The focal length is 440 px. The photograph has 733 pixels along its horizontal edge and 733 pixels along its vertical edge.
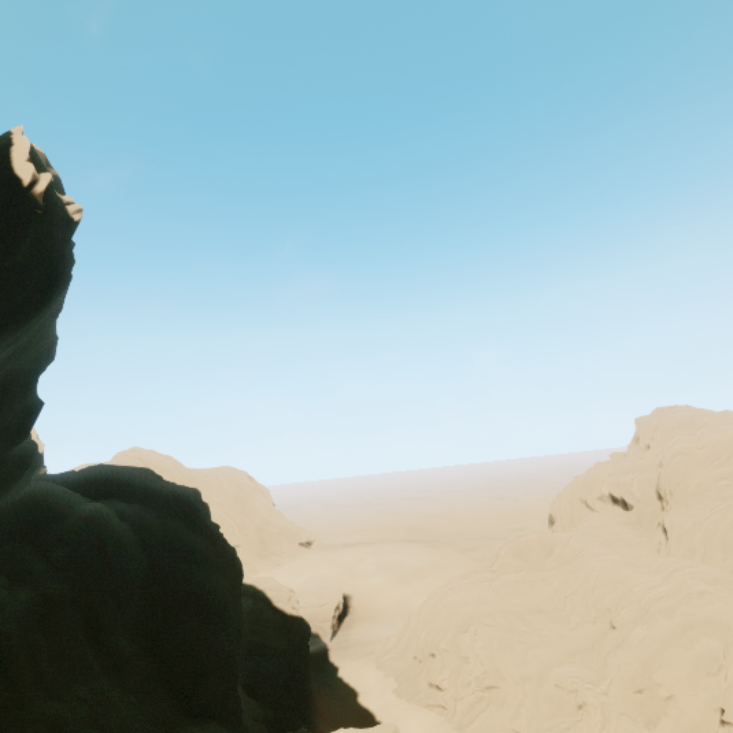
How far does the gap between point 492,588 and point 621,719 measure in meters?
14.8

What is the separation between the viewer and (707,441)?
5651 cm

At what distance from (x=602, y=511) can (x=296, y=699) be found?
46.1 meters

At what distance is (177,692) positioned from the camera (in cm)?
2810

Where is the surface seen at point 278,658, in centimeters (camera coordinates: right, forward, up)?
(-891, 4556, -2926)

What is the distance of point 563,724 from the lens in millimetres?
39904

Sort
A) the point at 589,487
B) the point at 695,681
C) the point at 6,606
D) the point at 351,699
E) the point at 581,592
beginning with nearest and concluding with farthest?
the point at 6,606
the point at 695,681
the point at 581,592
the point at 351,699
the point at 589,487

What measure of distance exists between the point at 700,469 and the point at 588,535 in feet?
51.0

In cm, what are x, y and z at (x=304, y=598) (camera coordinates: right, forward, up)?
(-921, 6639, -3398)

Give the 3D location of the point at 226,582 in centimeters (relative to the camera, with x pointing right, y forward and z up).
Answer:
(-1120, 3566, -1716)

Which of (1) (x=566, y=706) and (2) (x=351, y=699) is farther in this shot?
(2) (x=351, y=699)

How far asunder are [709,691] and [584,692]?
9295 mm

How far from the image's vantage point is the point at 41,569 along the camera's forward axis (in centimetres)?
2327

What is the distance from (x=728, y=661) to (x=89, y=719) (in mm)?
46257

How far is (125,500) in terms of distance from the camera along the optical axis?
118ft

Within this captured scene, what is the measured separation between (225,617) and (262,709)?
13799 millimetres

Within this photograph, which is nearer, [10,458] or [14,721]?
[14,721]

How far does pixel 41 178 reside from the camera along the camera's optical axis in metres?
16.0

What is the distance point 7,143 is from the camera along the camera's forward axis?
53.0 ft

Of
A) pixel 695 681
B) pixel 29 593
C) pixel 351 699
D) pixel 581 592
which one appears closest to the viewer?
pixel 29 593

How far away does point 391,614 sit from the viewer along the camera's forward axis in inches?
2680

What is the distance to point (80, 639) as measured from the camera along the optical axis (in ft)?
73.2

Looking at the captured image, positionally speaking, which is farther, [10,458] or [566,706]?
[566,706]
